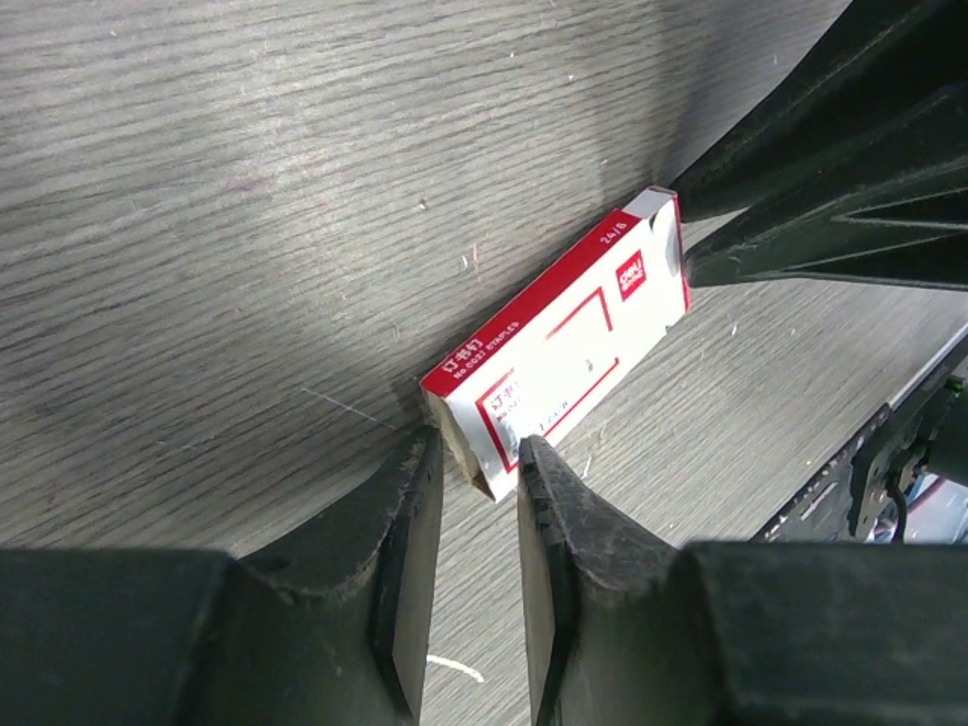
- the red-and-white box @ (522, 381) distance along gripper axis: 0.4 inches.
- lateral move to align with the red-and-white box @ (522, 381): Right: 0.4 inches.
